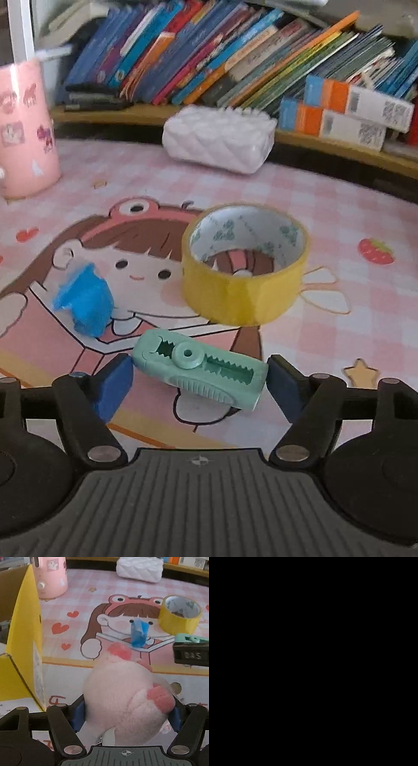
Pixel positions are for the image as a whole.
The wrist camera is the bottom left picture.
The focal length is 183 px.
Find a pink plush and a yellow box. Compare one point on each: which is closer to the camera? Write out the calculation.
Pink plush: pixel (127, 703), depth ~ 10.9 cm
Yellow box: pixel (24, 640), depth ~ 17.3 cm
Depths: 10.9 < 17.3
Closer to the camera: pink plush
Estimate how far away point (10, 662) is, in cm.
12.5
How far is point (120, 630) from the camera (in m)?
0.327
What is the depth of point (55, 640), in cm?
29.5
